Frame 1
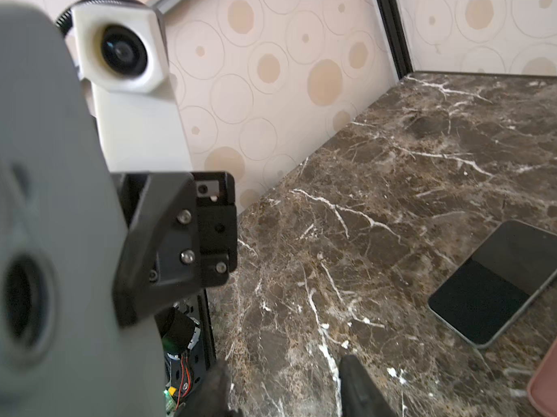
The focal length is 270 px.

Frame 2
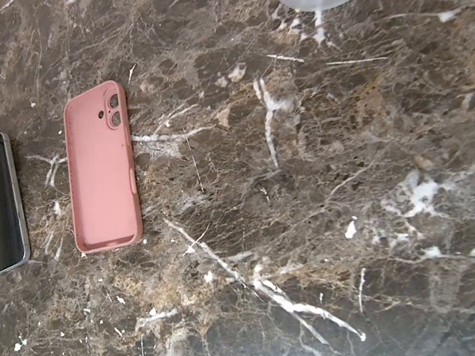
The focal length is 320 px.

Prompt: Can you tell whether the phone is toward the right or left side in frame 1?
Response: right

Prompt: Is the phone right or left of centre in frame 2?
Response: left

